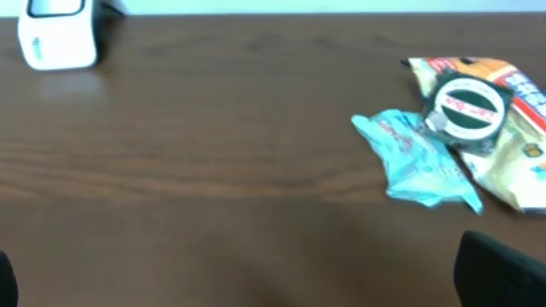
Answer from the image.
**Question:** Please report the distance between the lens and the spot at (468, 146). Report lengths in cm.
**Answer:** 40.0 cm

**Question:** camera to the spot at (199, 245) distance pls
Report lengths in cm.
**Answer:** 35.2 cm

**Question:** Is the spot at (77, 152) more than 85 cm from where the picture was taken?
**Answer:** No

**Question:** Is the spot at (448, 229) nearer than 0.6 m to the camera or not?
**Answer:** Yes

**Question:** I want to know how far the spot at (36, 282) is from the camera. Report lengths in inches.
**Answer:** 12.6 in

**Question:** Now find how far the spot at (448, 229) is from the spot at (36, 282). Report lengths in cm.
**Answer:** 33.2 cm

